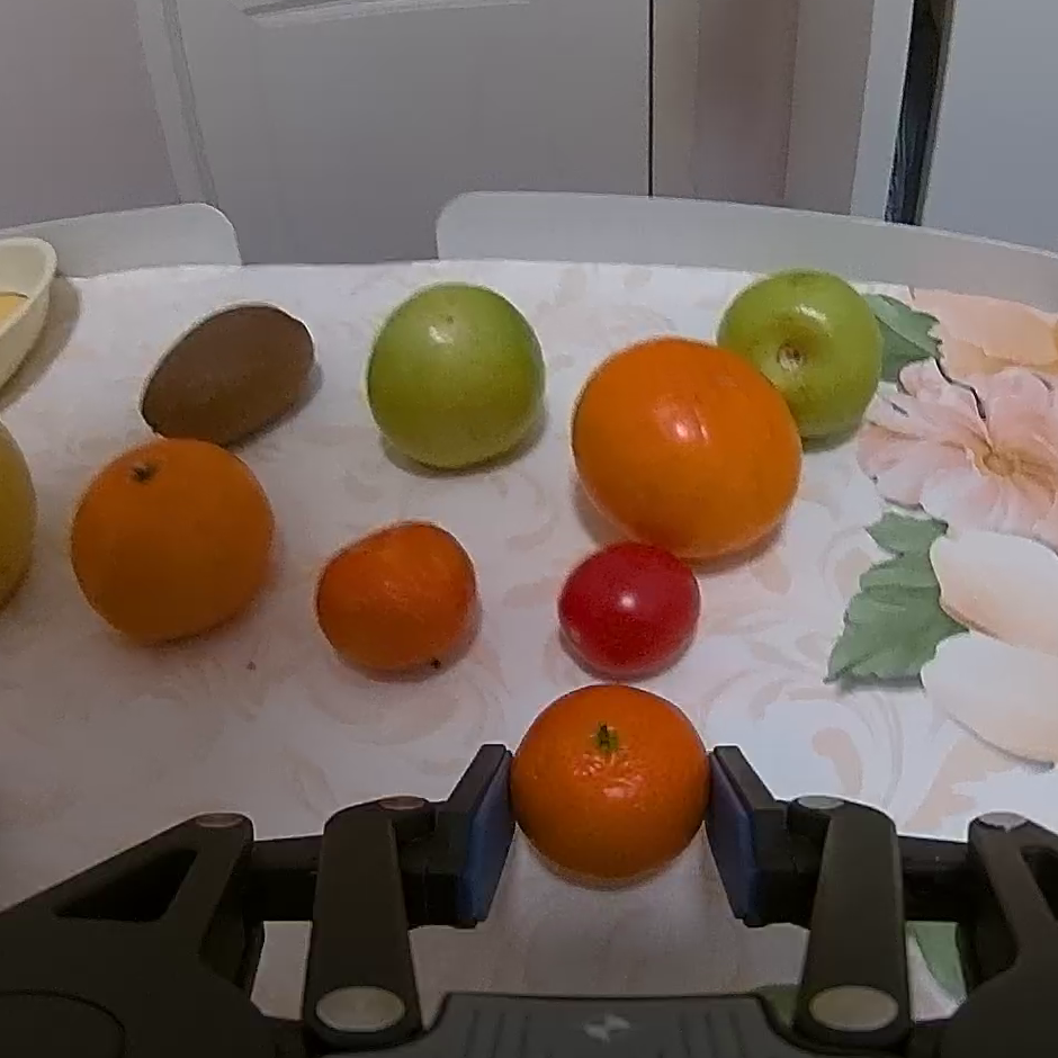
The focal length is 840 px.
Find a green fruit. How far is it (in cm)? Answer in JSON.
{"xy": [457, 360], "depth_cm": 22.6}
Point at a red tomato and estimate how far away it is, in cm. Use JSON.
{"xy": [626, 599], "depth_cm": 18.8}
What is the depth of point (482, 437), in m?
0.239
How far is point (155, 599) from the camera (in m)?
0.189
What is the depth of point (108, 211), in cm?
107.5
